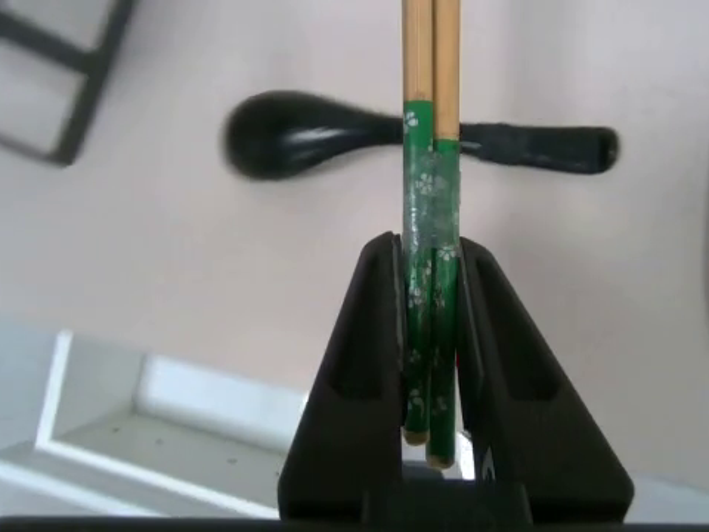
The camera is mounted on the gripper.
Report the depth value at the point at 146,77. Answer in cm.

approximately 27.4 centimeters

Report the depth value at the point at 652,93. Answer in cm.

approximately 21.7 centimeters

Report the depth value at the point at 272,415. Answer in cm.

approximately 67.2 centimeters

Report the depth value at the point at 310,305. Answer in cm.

approximately 23.7 centimeters

